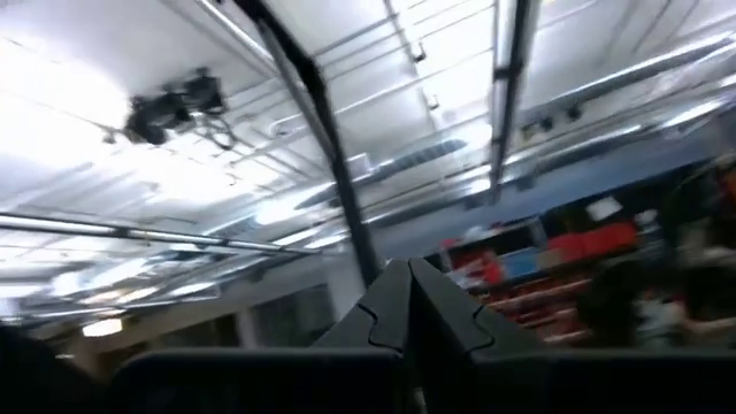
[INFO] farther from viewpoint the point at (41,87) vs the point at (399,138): the point at (399,138)
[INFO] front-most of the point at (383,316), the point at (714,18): the point at (383,316)
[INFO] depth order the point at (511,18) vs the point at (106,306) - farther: the point at (106,306)
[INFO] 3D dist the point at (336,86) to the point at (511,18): 1.76 m
